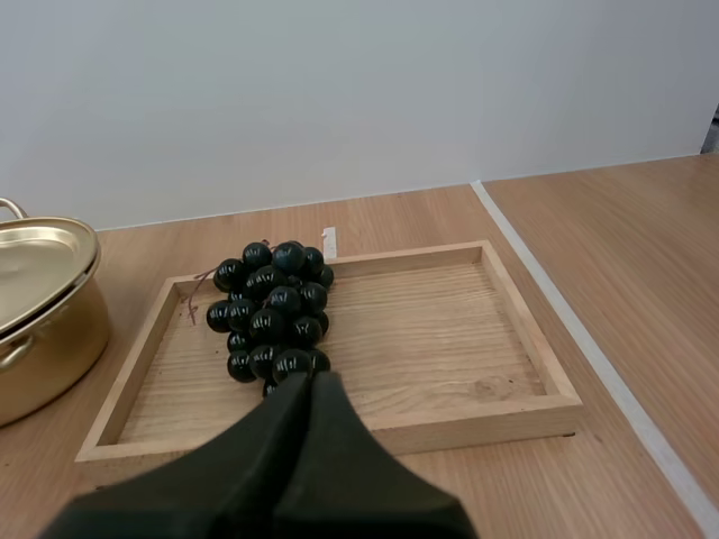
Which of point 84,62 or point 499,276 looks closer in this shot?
point 499,276

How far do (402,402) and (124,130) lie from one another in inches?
14.86

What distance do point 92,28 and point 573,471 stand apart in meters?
0.48

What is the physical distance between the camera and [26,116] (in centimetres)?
40.7

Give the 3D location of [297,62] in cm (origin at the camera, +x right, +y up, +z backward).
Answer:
(-6.2, 19.5, -39.9)

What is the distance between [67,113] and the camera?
410 mm

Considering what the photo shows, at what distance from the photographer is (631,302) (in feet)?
1.00

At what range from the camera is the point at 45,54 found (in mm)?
379

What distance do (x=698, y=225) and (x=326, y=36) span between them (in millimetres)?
366

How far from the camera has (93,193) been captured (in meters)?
0.46

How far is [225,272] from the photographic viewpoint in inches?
11.73

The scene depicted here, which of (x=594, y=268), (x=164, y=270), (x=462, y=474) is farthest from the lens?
(x=164, y=270)

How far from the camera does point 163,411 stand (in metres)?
0.26

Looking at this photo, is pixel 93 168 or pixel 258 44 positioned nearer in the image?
pixel 258 44

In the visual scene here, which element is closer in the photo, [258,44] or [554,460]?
[554,460]

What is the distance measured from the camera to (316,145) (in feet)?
1.46

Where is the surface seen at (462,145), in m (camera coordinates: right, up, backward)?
(0.103, 0.135, -0.458)

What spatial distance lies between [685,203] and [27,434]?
21.72 inches

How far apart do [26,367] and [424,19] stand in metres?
0.40

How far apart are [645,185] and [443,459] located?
37.3 centimetres

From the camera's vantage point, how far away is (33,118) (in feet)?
1.34

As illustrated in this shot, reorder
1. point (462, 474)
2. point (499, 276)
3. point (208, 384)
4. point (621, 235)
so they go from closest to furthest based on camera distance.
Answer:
point (462, 474) < point (208, 384) < point (499, 276) < point (621, 235)

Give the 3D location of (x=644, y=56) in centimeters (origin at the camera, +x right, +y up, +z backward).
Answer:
(27.2, 21.1, -41.9)
